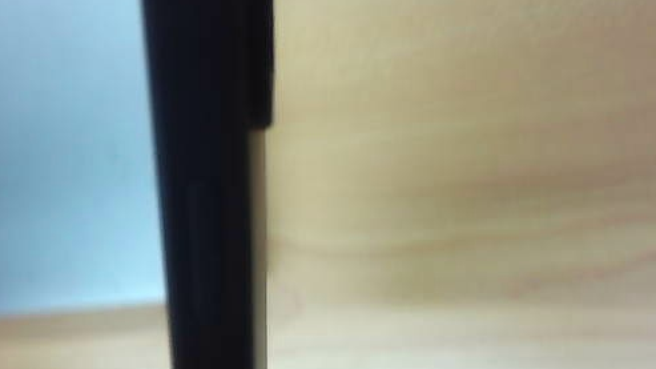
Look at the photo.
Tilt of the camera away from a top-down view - 19 degrees
